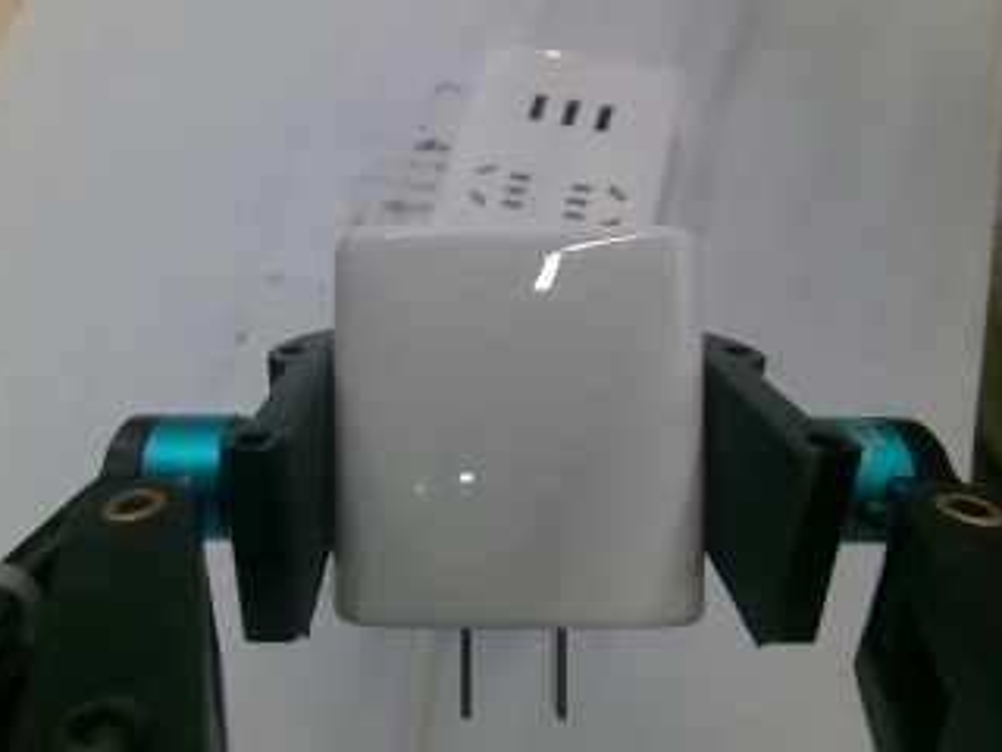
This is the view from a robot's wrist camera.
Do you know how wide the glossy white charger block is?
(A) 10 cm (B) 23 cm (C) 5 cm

C

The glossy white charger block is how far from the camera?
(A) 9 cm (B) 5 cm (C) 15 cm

A

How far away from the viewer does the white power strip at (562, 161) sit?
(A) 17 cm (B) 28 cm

B

